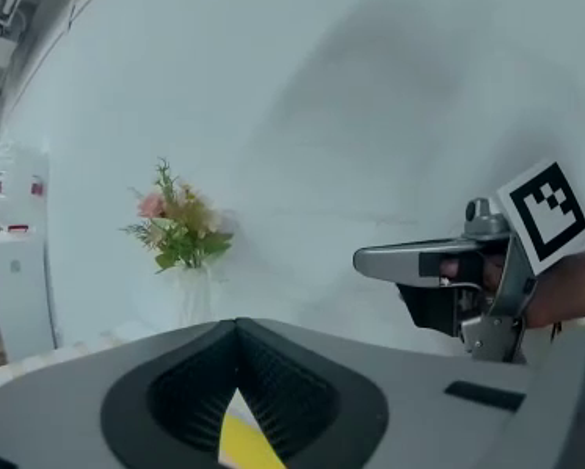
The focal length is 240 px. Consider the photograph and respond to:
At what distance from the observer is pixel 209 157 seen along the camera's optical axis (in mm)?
430

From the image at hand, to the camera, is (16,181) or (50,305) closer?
(16,181)

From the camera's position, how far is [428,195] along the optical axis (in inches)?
12.71

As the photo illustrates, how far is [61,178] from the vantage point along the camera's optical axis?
0.710m

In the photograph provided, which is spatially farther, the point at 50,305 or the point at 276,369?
the point at 50,305

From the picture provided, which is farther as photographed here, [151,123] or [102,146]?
[102,146]

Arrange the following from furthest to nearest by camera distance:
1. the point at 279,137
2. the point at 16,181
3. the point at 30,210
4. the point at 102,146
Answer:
the point at 30,210 → the point at 16,181 → the point at 102,146 → the point at 279,137

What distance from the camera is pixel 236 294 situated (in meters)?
0.436

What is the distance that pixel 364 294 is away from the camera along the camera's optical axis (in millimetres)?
364

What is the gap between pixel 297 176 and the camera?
37.9 centimetres

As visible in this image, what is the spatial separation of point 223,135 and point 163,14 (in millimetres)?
489

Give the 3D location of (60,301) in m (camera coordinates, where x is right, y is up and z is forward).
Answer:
(-1.103, -0.381, 0.800)

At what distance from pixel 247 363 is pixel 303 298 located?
0.299 metres

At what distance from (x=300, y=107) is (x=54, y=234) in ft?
4.065

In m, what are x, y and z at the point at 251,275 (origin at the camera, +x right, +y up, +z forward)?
(-0.071, -0.074, 0.422)

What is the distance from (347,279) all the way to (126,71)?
0.828 meters

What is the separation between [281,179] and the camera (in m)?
0.387

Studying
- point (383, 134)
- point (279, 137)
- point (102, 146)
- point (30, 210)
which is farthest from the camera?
point (30, 210)

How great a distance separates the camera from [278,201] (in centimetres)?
39.3

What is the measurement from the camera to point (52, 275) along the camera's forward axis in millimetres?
822

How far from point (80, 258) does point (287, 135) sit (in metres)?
0.879

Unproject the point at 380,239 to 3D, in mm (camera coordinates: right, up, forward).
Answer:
(127, -8, 350)

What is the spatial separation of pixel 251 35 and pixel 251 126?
0.201 meters
